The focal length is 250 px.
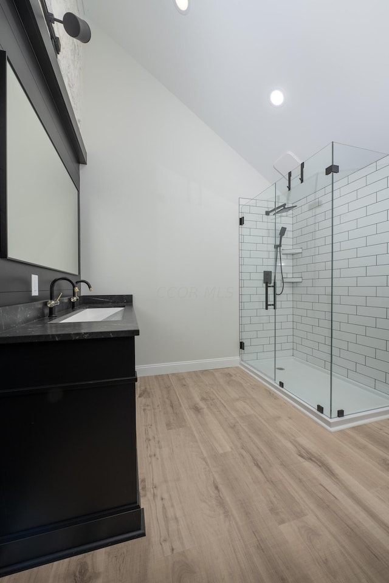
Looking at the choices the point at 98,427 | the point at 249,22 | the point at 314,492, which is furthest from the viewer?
the point at 249,22

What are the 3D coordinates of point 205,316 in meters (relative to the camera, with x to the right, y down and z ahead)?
(0.13, 0.31, 3.10)

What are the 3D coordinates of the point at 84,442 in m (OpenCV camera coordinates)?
(-0.44, 0.60, 0.98)

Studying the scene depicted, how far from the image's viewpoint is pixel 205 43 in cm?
228

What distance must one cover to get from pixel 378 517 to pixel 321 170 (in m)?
2.24

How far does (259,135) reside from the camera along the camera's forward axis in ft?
9.07

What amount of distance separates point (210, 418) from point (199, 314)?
51.5 inches

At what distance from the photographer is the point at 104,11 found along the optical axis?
2.51 metres

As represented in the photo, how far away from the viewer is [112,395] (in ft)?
3.29

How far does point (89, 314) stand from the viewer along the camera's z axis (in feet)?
6.77

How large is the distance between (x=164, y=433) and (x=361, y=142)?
292cm

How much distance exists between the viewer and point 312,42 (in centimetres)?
182

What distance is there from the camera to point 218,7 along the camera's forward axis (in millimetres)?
1980

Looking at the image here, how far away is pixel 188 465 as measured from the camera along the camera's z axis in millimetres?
1476

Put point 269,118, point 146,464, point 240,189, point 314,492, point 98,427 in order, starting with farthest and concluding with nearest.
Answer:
point 240,189
point 269,118
point 146,464
point 314,492
point 98,427

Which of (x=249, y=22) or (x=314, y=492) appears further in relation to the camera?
(x=249, y=22)

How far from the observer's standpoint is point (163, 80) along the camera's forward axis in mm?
2824

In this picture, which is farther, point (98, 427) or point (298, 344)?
point (298, 344)

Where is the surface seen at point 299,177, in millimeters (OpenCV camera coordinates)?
(1031, -1126, 2439)

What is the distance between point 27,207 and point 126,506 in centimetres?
150

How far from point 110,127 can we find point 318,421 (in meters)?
3.47

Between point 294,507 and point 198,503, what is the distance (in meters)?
0.46

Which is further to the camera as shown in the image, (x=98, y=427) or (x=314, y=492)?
(x=314, y=492)
